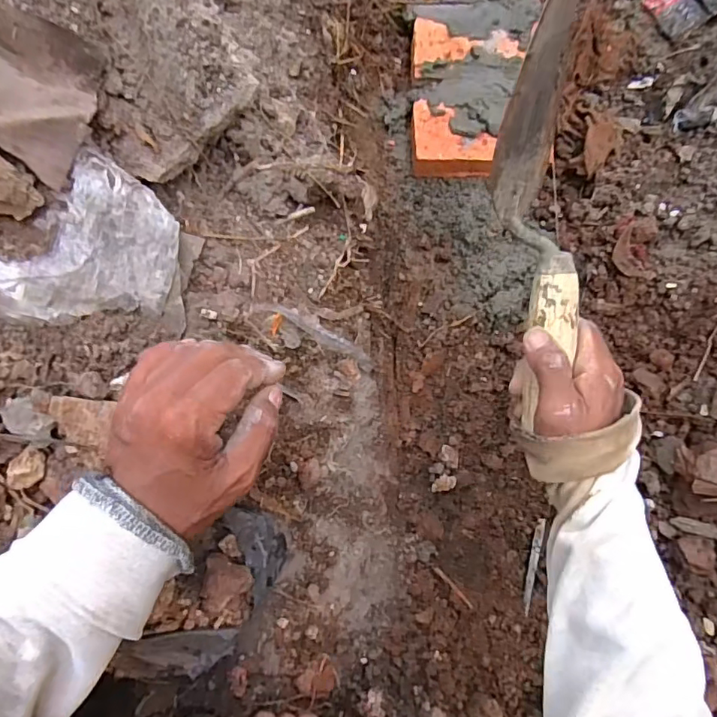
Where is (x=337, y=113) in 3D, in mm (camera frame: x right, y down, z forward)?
(-20, -254, 554)

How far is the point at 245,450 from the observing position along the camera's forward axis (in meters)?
0.30

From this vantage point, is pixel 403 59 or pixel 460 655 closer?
pixel 460 655

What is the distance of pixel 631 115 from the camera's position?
2.008 ft

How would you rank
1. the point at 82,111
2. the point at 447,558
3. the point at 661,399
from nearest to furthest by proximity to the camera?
the point at 82,111, the point at 661,399, the point at 447,558

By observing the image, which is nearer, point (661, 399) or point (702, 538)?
point (702, 538)

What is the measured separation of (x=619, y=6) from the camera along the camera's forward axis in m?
0.62

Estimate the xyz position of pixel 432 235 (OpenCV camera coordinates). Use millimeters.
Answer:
(89, -143, 615)

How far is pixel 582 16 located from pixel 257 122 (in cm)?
38.8

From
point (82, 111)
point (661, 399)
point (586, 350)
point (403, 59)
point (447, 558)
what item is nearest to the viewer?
point (82, 111)

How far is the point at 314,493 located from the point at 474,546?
22.4 centimetres

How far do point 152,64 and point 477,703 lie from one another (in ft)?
2.05

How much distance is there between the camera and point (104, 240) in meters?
0.33

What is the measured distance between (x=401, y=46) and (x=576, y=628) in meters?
0.65

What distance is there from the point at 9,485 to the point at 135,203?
19.2cm

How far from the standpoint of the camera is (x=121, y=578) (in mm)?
269

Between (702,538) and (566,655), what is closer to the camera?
(566,655)

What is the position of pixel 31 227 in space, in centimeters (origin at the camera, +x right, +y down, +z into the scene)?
(-18.6, -7.4, 30.9)

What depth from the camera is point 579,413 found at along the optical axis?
0.33 m

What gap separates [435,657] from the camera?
0.53 m

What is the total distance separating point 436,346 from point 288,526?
25.8cm

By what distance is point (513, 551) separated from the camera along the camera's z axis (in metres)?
0.56

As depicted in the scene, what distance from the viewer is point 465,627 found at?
55.0 centimetres
